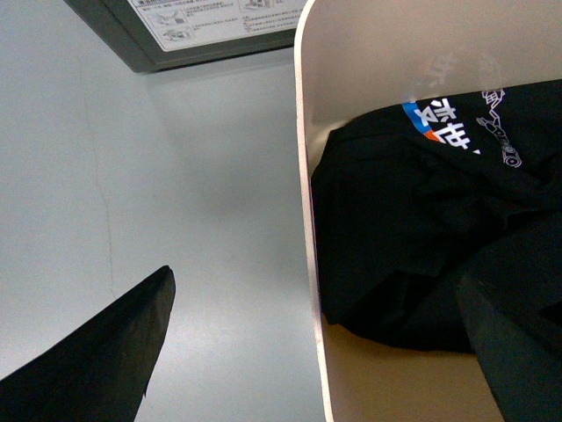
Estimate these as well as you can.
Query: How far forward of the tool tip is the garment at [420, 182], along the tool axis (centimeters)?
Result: approx. 21.8 cm
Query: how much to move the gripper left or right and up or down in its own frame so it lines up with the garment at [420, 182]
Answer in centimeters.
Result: 12.0 cm to the right; 6.9 cm down
